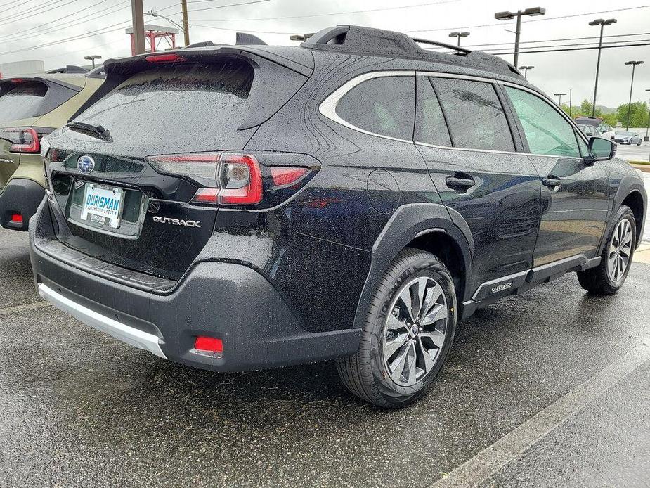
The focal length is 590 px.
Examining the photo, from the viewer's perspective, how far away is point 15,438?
2.56 meters

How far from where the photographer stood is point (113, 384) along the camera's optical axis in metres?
3.11

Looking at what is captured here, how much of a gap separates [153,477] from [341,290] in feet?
3.44

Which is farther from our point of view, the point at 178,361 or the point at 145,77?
the point at 145,77

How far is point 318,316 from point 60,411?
1.36 m

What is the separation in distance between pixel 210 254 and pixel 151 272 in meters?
0.38

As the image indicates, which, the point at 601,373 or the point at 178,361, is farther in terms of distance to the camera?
the point at 601,373

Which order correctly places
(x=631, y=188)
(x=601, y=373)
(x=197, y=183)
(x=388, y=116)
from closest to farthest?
1. (x=197, y=183)
2. (x=388, y=116)
3. (x=601, y=373)
4. (x=631, y=188)

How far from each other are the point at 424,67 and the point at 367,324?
144 centimetres

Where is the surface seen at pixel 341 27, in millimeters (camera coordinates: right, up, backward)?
(83, 1062, -2904)

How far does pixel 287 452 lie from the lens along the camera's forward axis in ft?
8.30

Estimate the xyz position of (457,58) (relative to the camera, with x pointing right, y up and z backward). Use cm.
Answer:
(77, 108, -345)

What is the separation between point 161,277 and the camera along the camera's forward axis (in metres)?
2.45

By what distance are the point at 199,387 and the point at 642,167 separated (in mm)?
26256

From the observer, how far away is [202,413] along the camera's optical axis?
2846mm

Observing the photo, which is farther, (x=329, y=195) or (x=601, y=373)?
(x=601, y=373)

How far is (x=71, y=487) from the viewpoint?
7.32ft

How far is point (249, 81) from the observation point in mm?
2482

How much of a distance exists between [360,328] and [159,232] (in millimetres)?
951

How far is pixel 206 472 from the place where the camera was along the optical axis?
2.36 meters

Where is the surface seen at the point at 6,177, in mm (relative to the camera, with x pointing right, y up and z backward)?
(-2726, 569, -5078)

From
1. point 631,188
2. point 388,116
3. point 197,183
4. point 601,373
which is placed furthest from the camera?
point 631,188

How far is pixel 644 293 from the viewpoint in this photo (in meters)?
5.38
